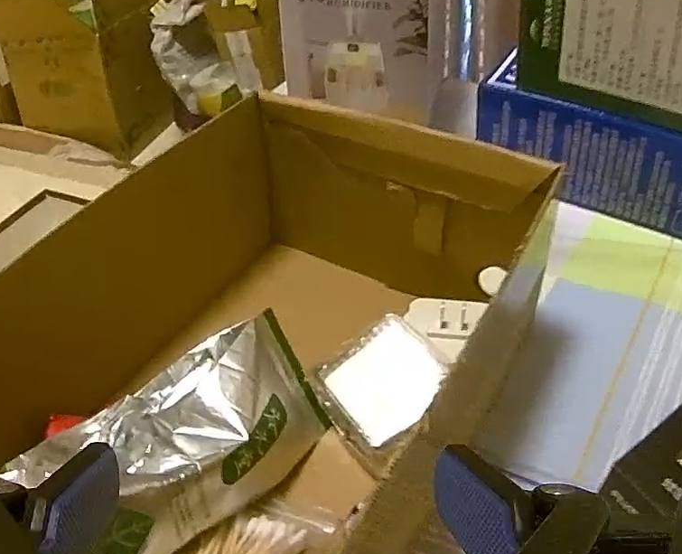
deeper of the spot at <218, 449> and the spot at <658, 14>:
the spot at <658, 14>
the spot at <594, 83> distance from the spot at <454, 266>:
19.2 centimetres
depth margin the spot at <52, 163> over the spot at <82, 260>:
83.2 centimetres
depth offset the spot at <594, 83> relative to the spot at <398, 536>:
21.1 centimetres
distance from camera to the spot at <454, 266>:
43.4 centimetres
Distance (the spot at <52, 163>, the spot at <658, 14>):
108.1 centimetres
